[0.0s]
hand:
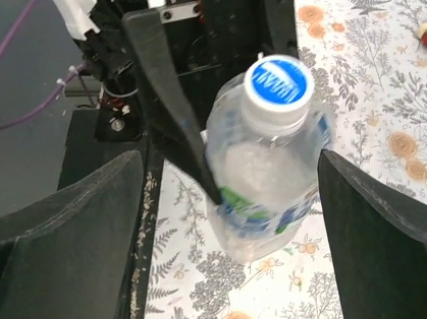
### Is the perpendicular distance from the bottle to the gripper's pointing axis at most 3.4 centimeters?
yes

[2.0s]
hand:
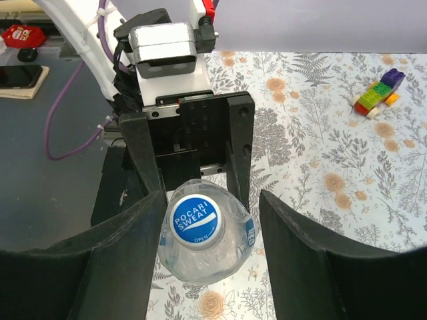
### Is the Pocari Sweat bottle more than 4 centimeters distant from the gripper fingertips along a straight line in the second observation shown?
no

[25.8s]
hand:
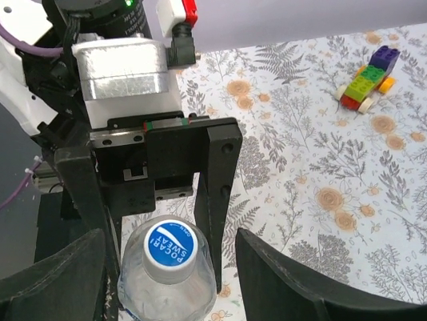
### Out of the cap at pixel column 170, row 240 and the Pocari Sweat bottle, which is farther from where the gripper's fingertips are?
Pocari Sweat bottle

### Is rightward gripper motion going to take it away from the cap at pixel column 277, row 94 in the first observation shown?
no

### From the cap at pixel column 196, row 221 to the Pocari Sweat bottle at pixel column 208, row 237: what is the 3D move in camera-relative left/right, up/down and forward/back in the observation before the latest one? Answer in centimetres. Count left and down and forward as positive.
-0.6, 0.8, -0.2

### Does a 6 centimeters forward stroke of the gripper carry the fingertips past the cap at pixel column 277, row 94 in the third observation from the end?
yes

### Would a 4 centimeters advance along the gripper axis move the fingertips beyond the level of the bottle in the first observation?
yes

